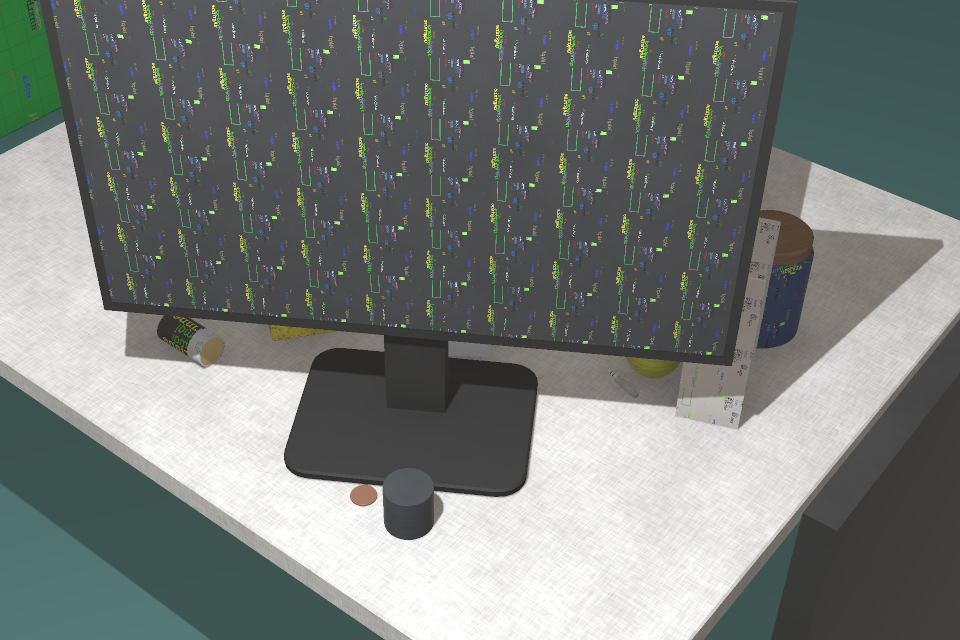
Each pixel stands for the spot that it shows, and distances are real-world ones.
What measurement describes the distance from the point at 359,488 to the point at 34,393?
1.161 ft

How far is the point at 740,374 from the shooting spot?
123.8cm

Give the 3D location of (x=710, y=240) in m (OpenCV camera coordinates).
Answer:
(0.185, -0.064, 1.103)

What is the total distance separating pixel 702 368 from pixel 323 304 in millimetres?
348

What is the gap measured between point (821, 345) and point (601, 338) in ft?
1.00

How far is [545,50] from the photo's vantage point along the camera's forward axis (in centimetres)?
101.0

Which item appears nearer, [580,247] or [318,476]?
[580,247]

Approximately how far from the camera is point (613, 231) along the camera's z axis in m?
1.11

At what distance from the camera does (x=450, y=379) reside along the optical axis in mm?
1312

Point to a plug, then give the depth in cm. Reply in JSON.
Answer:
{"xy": [624, 384], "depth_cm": 131.5}

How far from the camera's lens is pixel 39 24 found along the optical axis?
272.9 centimetres

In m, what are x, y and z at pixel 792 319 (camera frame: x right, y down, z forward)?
(0.307, 0.000, 1.348)

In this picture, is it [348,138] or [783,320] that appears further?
[783,320]

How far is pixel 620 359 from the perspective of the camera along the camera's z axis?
1.35 m

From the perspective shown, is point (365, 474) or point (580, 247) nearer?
point (580, 247)

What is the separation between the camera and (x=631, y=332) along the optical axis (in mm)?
1174

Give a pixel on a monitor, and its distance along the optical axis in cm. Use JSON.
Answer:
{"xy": [427, 194], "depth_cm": 110.6}

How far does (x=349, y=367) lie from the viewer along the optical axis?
52.09 inches

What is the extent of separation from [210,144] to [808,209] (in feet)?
2.44
